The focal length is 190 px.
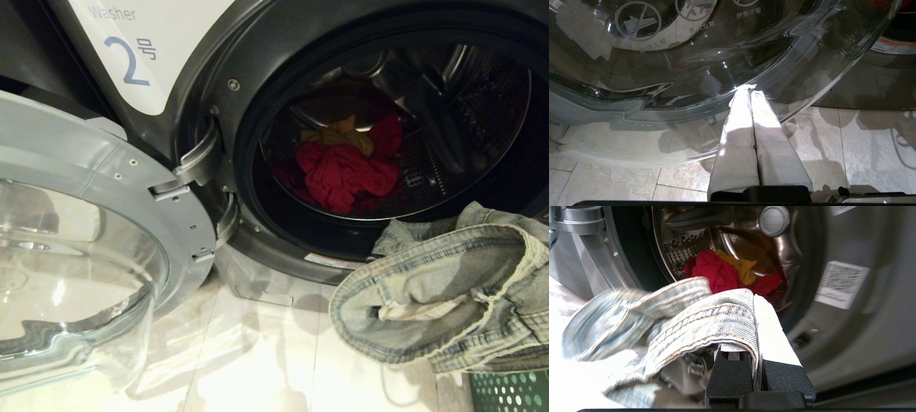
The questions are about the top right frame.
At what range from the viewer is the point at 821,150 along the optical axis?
70.7 centimetres

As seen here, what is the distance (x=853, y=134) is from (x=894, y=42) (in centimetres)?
37.3

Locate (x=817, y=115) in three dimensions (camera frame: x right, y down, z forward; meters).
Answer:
(0.353, 0.039, 0.770)

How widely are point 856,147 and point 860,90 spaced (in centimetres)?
22.2

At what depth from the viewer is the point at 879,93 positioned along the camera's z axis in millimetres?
648

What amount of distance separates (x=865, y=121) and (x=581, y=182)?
3.676 feet

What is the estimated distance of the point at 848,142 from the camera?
715 millimetres

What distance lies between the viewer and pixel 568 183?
2.259ft

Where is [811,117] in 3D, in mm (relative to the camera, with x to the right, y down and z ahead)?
(327, 46, 769)

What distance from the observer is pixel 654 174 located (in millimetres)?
687

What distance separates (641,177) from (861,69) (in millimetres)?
815

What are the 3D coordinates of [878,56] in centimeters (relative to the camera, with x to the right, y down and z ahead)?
(40.9, -13.9, 51.6)

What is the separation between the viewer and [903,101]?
0.685 metres

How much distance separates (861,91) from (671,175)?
0.742m

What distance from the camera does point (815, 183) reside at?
65.9 centimetres

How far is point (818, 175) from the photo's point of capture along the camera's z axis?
0.669 metres

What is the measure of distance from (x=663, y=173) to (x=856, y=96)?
29.99 inches

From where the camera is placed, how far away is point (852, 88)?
63.5 cm
